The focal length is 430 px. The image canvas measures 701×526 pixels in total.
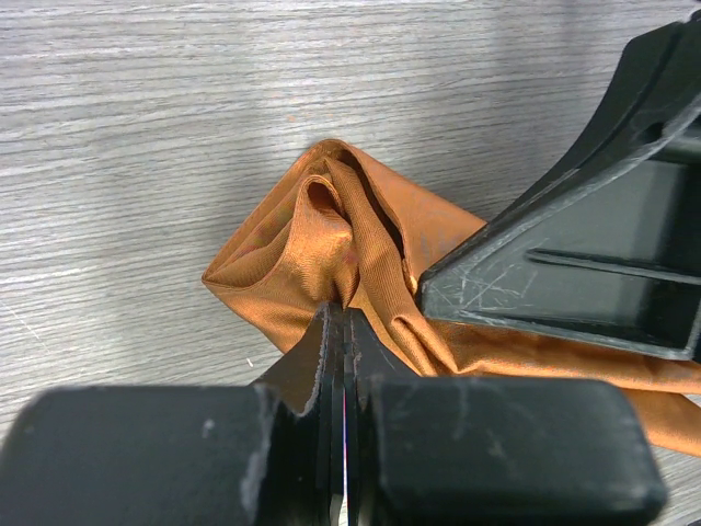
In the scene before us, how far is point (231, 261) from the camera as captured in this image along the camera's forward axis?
0.160 meters

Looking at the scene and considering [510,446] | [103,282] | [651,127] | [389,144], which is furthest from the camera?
[389,144]

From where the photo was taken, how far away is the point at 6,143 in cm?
14.6

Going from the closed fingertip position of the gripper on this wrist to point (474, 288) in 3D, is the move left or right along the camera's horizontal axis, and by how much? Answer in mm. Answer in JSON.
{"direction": "right", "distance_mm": 42}

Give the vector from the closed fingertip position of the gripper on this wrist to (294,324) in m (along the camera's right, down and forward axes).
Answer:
(-0.017, 0.002, 0.001)

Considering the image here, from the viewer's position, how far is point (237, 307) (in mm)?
151

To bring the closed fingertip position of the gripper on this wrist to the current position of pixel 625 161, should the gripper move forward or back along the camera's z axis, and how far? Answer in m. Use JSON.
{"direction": "back", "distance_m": 0.030}

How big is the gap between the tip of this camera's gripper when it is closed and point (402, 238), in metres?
0.034

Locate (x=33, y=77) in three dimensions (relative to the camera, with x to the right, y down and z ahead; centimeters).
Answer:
(-10.9, -6.5, 14.6)

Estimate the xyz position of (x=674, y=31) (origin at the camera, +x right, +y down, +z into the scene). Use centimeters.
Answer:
(9.8, -7.1, 12.9)

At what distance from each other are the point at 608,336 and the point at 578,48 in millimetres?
155

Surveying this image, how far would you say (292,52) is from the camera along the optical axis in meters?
0.171

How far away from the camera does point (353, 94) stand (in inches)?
7.08

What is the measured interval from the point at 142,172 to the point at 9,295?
6.3cm

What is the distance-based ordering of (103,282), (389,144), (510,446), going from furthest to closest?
(389,144), (103,282), (510,446)

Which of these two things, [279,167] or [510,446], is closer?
[510,446]

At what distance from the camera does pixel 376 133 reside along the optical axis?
185mm

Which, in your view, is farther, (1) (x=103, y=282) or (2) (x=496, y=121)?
(2) (x=496, y=121)

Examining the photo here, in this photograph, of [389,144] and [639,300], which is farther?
[389,144]

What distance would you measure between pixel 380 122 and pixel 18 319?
0.519 feet

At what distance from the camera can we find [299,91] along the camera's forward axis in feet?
0.568

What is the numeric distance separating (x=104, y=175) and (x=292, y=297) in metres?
0.083

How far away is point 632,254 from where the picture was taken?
0.131m

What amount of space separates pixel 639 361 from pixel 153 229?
0.673 ft

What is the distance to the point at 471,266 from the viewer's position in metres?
0.132

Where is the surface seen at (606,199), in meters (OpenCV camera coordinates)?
(0.076, -0.019, 0.127)

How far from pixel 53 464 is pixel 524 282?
12.8 centimetres
